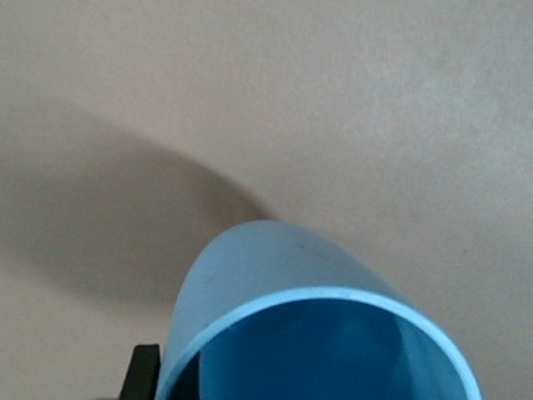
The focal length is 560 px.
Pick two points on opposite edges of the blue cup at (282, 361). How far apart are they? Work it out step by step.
Physical span ≈ 6.9 cm
Opposite edges: (163, 357), (470, 368)
Apparent span = √((470 - 163)² + (368 - 357)²) = 307 px
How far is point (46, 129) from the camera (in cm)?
21.7
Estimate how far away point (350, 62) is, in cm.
21.4
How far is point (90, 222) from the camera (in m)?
0.228
